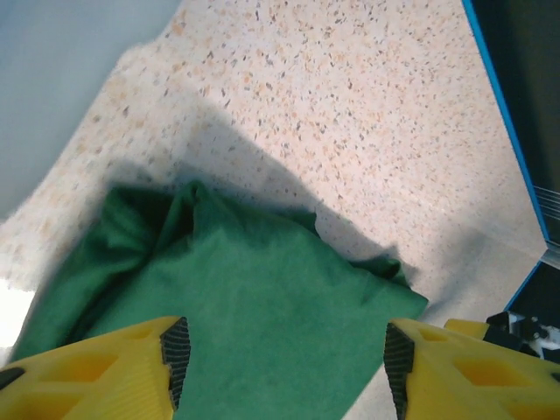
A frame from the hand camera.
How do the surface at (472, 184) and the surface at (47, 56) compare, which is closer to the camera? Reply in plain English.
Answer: The closer one is the surface at (47, 56).
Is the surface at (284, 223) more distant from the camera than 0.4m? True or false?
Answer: false
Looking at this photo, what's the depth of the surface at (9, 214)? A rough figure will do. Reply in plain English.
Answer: Roughly 0.15m from the viewpoint.
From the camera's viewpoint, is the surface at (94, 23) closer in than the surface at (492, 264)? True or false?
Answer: true
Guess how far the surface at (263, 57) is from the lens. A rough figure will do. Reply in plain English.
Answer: That's 0.18m.
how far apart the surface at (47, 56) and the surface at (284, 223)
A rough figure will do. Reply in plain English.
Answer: Around 0.14m.
